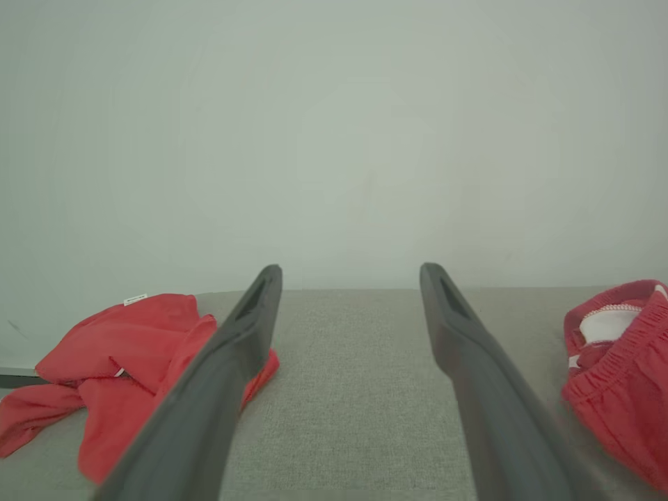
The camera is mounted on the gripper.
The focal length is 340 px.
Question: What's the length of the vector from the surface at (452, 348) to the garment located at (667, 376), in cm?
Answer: Roughly 21.1 cm in a straight line.

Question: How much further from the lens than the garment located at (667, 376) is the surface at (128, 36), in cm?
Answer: Approximately 35.5 cm.

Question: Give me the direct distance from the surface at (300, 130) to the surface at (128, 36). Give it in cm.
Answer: They're about 30.6 cm apart.

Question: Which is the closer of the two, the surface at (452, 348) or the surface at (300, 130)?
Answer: It looks like the surface at (452, 348) is nearer.

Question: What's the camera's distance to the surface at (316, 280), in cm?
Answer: I'd estimate 64.7 cm.

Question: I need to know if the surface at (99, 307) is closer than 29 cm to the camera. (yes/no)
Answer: No.

